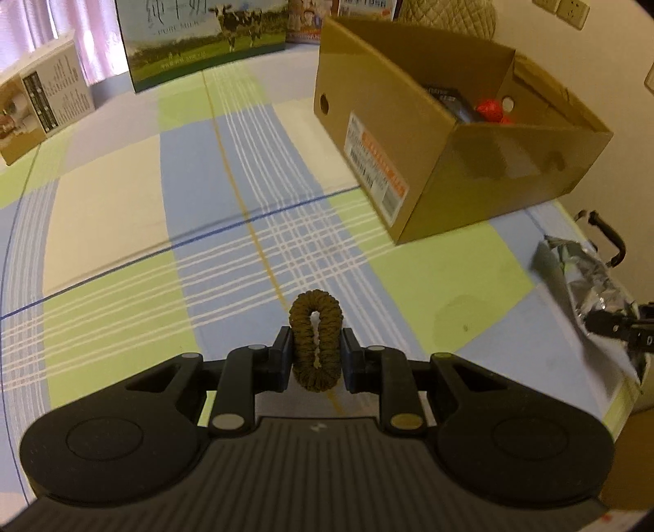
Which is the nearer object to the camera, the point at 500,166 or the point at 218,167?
the point at 500,166

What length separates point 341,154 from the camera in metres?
0.31

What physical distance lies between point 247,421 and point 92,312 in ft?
0.71

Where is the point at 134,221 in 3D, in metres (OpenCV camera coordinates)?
(-0.172, -0.038, 0.246)

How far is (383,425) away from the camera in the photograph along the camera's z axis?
2.42 inches

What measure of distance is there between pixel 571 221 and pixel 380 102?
12.65 inches

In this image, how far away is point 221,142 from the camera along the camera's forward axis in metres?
0.31

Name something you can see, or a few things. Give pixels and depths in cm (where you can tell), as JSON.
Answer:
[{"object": "olive-brown scrunchie", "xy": [314, 345]}, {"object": "checked table", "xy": [122, 213], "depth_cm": 24.9}, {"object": "open cardboard box", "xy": [429, 155], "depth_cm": 17.7}]

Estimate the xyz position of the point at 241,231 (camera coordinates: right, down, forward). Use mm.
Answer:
(-65, -25, 251)

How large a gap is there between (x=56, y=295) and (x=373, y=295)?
281 mm

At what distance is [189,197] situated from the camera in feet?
0.87

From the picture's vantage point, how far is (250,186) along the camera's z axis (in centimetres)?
27.8

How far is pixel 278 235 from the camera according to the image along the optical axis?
252mm

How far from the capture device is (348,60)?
0.746ft

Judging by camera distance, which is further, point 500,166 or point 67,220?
point 67,220

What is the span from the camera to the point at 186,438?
0.05 m

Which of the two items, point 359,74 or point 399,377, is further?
point 359,74

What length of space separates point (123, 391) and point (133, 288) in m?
0.18
